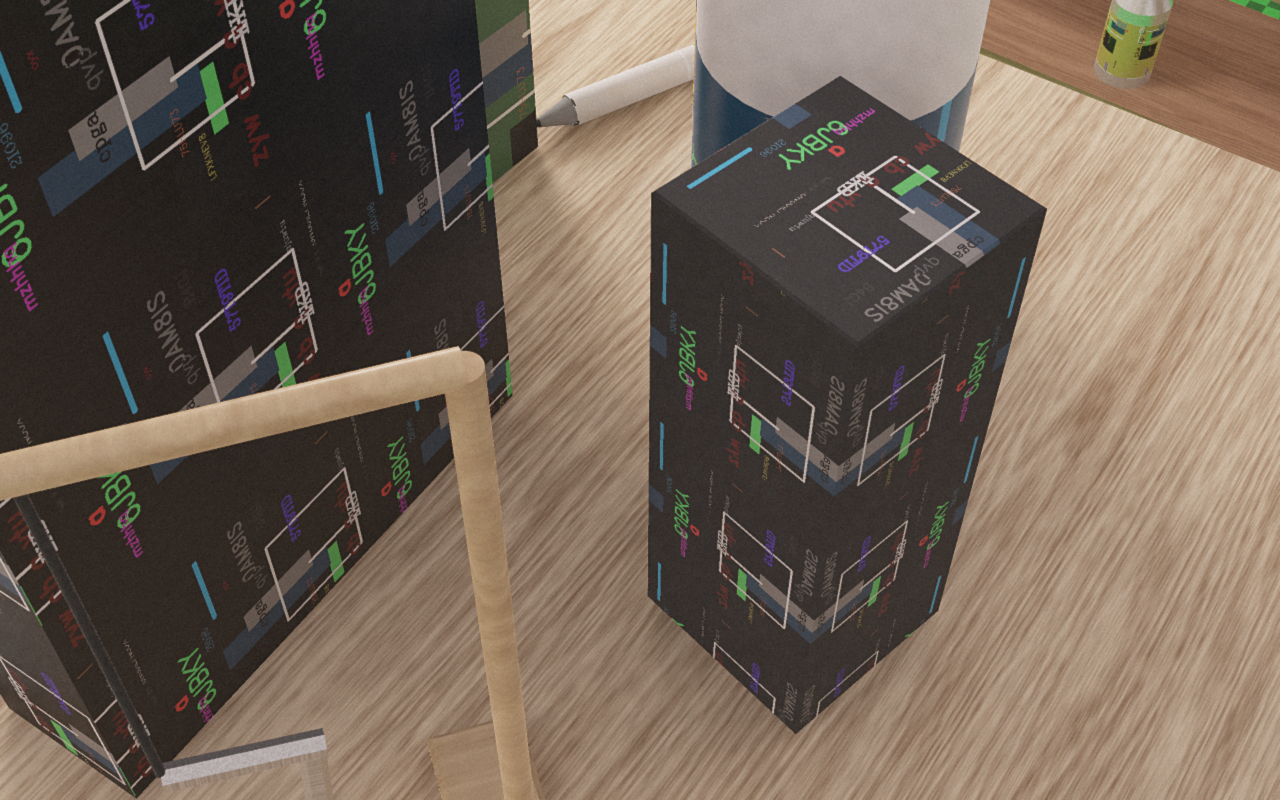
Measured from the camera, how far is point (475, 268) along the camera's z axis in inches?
20.88

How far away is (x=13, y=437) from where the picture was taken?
37.4 cm

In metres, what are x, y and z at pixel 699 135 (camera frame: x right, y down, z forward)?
(0.019, -0.085, 0.505)

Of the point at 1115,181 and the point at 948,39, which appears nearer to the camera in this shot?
the point at 948,39

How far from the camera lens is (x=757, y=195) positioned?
0.40 metres

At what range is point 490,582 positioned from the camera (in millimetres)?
291

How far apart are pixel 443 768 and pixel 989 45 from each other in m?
1.58

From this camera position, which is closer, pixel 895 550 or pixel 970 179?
pixel 970 179

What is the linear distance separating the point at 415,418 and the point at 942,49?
21.5 cm

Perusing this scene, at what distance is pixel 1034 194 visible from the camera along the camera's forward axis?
67.1cm

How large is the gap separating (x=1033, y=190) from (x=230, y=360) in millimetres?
378

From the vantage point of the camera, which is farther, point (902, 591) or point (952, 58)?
point (902, 591)

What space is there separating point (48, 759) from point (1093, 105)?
510mm

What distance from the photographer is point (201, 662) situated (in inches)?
19.28

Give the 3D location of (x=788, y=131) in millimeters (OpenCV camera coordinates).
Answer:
(39, -70, 411)

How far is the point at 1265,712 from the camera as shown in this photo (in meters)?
0.51

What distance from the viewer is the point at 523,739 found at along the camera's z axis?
342mm
